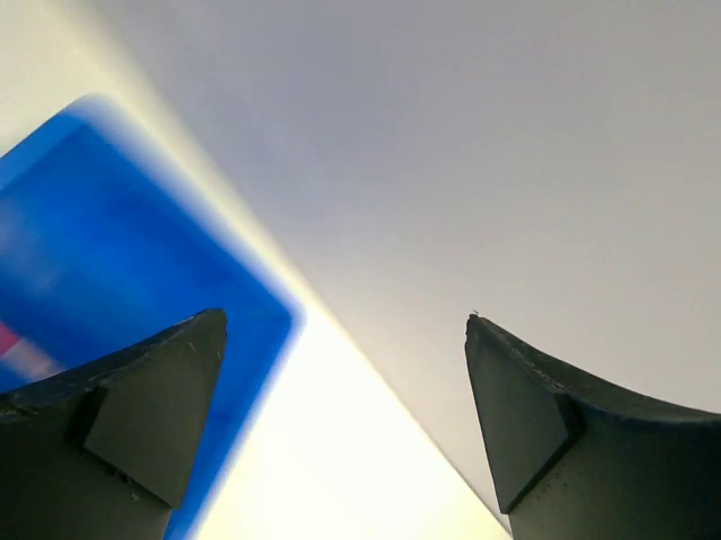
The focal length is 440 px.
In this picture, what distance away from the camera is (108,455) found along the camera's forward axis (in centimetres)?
8.3

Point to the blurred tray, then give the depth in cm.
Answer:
[113,248], 29.8 cm

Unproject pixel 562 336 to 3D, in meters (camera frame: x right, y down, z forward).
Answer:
(0.161, 0.050, 0.351)

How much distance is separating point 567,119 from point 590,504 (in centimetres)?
21.2

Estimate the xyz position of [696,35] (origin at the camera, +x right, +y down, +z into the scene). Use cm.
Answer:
(14.1, -10.0, 18.4)

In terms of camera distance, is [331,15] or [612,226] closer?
[331,15]

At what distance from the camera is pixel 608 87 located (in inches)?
8.30

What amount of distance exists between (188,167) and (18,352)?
17.5cm

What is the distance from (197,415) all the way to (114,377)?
45 mm

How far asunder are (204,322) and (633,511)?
112 mm

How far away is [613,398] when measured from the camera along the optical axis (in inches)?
3.06

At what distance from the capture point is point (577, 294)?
12.33 inches

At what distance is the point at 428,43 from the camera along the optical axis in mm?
232

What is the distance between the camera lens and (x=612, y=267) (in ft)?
0.932

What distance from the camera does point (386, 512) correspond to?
52.2 cm

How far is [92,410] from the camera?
78 millimetres

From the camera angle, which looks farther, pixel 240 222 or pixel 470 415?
pixel 470 415

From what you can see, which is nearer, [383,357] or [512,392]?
[512,392]
